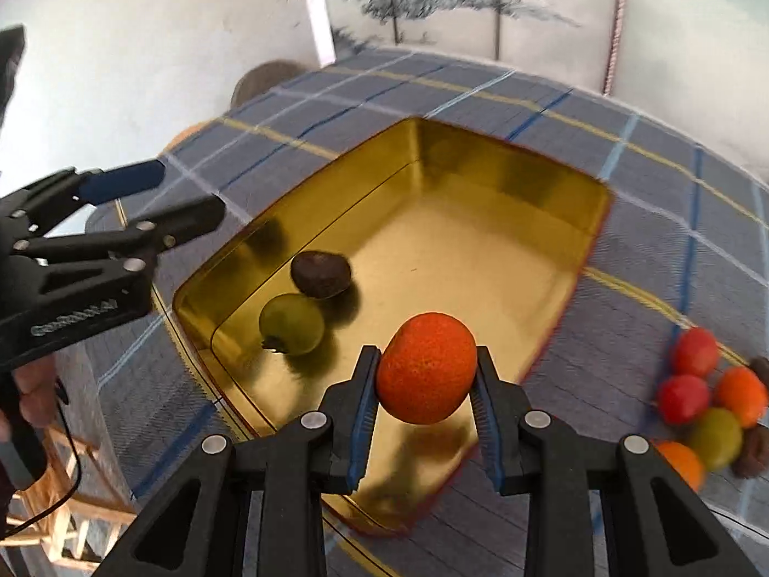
how wide would u say the orange fruit at x=426, y=375 is
I need it in cm. A rough figure will do.
3 cm
For the gold metal tin and the dark brown fruit at x=320, y=273, which is farther from the camera?
(A) the dark brown fruit (B) the gold metal tin
(B) the gold metal tin
Compute the norm of the vector from the dark brown fruit at x=320, y=273 to the green fruit at x=292, y=324.
(A) 4 cm (B) 2 cm (C) 7 cm
(A) 4 cm
gripper aperture needed for the dark brown fruit at x=320, y=273?
(A) 4 cm (B) 1 cm (C) 2 cm
(A) 4 cm
I'd like to know the distance between the gold metal tin at x=481, y=205 and the orange fruit at x=426, y=375.
(A) 12 cm (B) 18 cm
(B) 18 cm
Can you tell me whether the green fruit at x=292, y=324 or the orange fruit at x=426, y=375 is closer to the camera?
(A) the orange fruit (B) the green fruit
(A) the orange fruit
